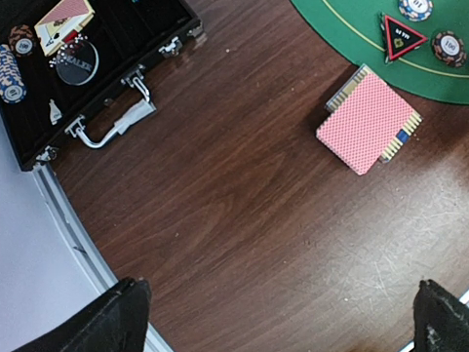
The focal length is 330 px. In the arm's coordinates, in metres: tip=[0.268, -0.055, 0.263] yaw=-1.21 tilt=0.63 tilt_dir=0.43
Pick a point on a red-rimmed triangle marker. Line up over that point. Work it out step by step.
Red-rimmed triangle marker: at (401, 37)
Going straight down, the gripper lands at: (289, 229)
Offset right in the image: about 0.136 m
Offset up in the image: about 0.219 m
Image right, in the arm's axes = (cos(yaw), sin(yaw)) = (cos(-1.21), sin(-1.21)) = (0.353, -0.936)
Image up, in the arm's axes = (-sin(yaw), cos(yaw)) = (0.936, 0.353)
Move = offset right * image right + offset up * image up = 0.136 * (0.353, -0.936) + 0.219 * (0.936, 0.353) = (0.253, -0.050) m
New position = tip + move = (0.268, -0.055) + (0.253, -0.050) = (0.521, -0.105) m
Distance to move = sqrt(0.253^2 + (-0.050)^2) = 0.258 m
Lined up already (within 0.02 m)? 0.258 >= 0.02, so no
